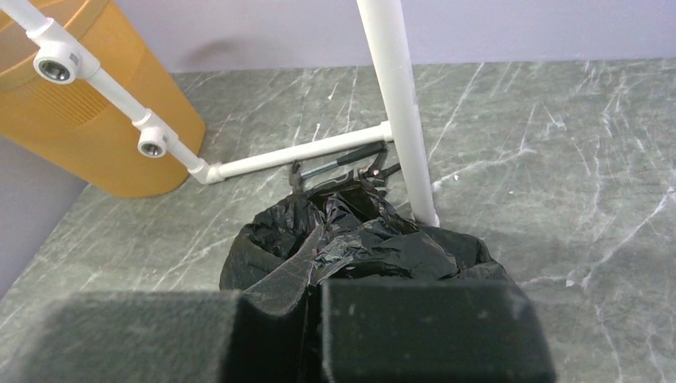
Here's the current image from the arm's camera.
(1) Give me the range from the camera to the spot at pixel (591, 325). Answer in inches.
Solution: It's about 14.5 inches away.
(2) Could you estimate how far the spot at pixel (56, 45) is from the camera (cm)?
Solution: Depth: 38.8 centimetres.
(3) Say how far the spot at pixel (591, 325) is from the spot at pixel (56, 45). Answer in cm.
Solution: Just about 66.9 centimetres.
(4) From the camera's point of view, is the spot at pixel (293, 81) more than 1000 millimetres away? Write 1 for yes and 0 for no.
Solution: 0
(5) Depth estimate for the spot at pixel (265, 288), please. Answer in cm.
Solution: It's about 8.2 centimetres away.
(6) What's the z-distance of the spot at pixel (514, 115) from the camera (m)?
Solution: Looks like 0.542 metres.
